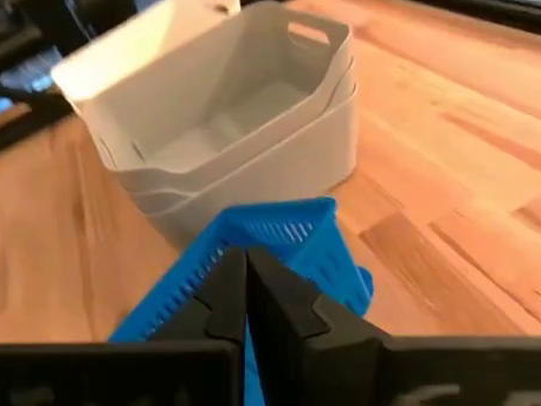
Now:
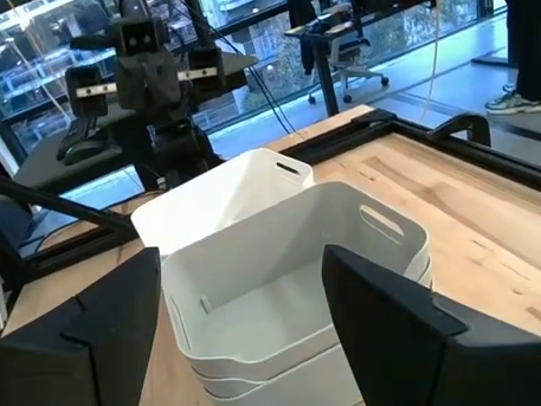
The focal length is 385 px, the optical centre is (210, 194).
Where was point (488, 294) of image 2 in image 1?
[409, 108]
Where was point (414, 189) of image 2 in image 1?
hidden
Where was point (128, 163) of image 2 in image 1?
[50, 45]
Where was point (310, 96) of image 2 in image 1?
out of view
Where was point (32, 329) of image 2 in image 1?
on the gripper
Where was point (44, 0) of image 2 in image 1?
out of view
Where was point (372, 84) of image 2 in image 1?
out of view
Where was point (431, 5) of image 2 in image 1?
out of view
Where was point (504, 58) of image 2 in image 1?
out of view
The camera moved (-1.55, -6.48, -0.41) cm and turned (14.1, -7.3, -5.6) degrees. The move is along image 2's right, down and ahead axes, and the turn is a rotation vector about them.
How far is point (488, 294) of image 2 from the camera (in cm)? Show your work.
Match in image 1: (409, 108)
Lens distortion: small
Corrected for the turn = (409, 108) rotated by (-14.1, 7.3, 5.6) degrees = (475, 225)
Disparity in y = 225 - 294 = -69 px
Pixels from centre = 225 - 194 = 31 px
Depth = (focal length * move down - pixels from centre * move ahead) / disparity = (385 * (-6.48) - 31 * (-0.41)) / (-69) = (-2494.8 - (-12.71)) / (-69) = -2482.09 / (-69) = 36.0 cm
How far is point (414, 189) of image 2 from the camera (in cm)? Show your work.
Match in image 1: hidden, so can't triangulate
Depth ~ 52.2 cm
